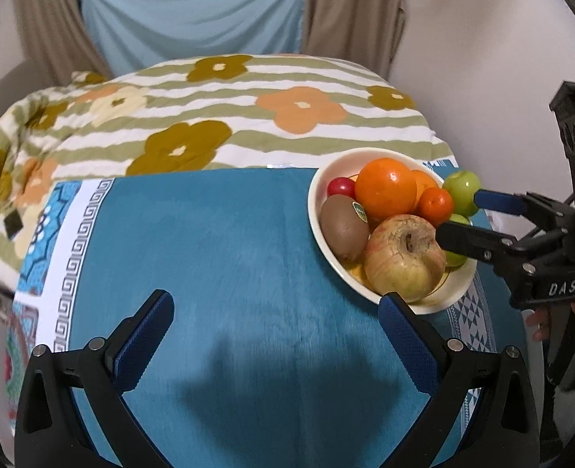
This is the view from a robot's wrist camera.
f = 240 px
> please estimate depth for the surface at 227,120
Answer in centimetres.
61.8 centimetres.
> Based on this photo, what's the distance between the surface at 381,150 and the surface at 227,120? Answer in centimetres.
50.1 centimetres.
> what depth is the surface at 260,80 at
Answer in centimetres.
76.6 centimetres.
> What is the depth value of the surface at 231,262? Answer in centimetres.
21.8 centimetres.
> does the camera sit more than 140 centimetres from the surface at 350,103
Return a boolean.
False
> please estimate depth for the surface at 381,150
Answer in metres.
0.269 metres.
